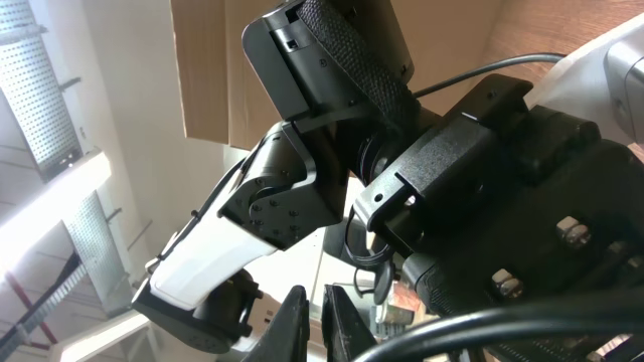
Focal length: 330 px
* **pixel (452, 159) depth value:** 0.094 metres
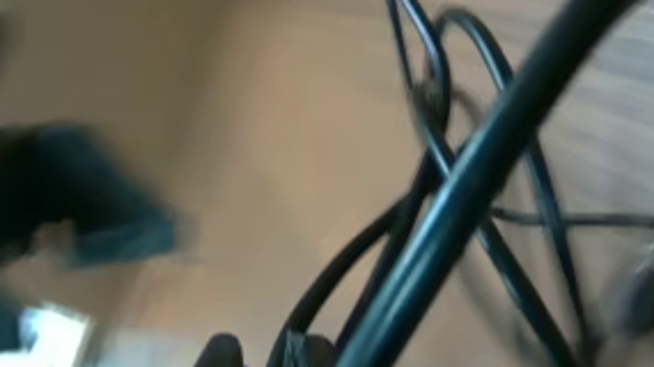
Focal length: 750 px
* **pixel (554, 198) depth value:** 0.257 metres
